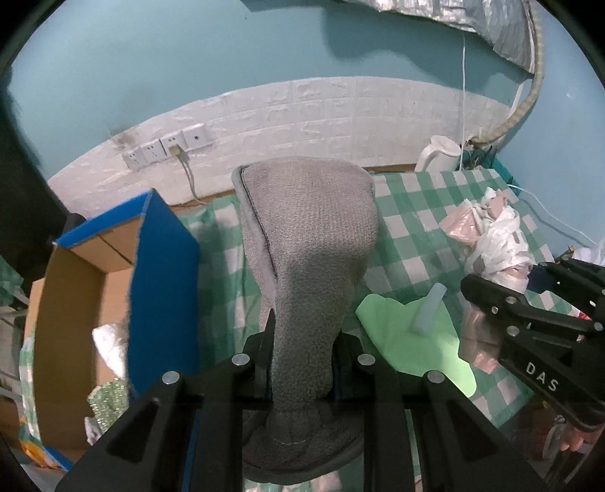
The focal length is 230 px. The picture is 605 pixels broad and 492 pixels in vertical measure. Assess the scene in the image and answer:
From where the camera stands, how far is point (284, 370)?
0.073 metres

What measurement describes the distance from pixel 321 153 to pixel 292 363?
818mm

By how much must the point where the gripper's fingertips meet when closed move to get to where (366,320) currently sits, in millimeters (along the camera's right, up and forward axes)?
(74, -39, 117)

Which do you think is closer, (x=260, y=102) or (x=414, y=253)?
(x=414, y=253)

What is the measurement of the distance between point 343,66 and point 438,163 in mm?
435

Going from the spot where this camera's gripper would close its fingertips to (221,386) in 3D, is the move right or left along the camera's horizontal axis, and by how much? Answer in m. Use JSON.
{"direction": "left", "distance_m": 0.025}

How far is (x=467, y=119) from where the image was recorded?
656mm

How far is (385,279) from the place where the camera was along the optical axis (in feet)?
0.905

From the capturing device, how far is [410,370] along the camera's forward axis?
20.9 cm

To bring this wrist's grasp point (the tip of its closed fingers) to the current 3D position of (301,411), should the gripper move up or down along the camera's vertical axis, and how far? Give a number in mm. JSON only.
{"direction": "down", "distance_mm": 21}

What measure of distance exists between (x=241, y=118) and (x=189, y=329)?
648mm

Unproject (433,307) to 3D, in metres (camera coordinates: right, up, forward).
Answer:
(0.164, -0.064, 0.249)

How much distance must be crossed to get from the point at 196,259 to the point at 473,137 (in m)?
1.152

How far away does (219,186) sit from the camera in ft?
2.725

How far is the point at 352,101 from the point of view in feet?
2.020

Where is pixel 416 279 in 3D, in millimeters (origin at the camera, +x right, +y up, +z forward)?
(150, -31, 274)

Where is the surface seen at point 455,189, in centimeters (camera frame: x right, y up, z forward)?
(27.6, 11.7, 33.6)

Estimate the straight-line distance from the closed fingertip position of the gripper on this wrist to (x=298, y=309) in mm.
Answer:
52

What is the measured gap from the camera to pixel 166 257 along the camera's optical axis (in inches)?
7.86

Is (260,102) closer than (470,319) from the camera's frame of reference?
No

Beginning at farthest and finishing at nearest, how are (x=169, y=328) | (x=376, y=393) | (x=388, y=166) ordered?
(x=388, y=166), (x=169, y=328), (x=376, y=393)

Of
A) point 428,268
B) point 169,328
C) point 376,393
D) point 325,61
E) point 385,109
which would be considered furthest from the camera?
point 385,109

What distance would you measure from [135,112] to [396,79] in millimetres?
839

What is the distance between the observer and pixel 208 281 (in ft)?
0.856

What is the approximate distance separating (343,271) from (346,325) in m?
0.173

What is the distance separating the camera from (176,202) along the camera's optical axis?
84.2 cm

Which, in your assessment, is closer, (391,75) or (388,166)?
(391,75)
